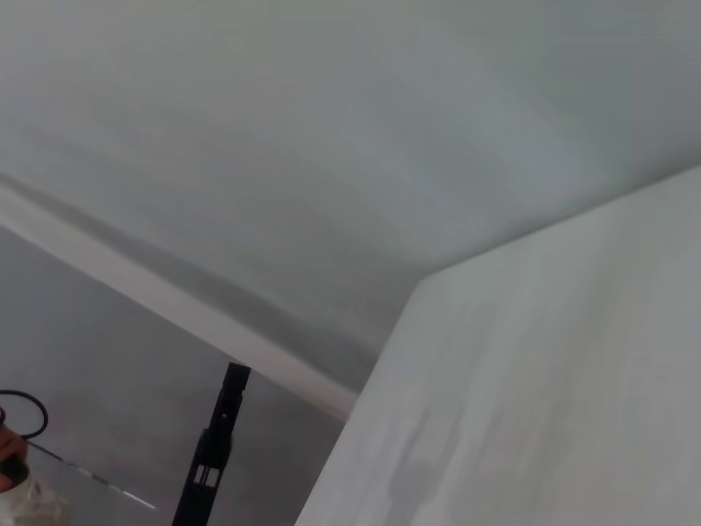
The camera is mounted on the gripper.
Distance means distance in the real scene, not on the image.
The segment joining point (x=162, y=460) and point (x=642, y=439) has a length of 118 centimetres.
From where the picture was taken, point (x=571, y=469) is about 39 centimetres away.
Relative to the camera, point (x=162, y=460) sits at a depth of 136 centimetres.
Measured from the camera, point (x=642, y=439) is 36 centimetres away.
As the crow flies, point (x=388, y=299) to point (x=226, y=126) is 33 centimetres.
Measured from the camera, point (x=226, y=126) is 71 centimetres away.
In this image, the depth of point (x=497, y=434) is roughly 48 centimetres.
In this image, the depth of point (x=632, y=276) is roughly 45 centimetres.
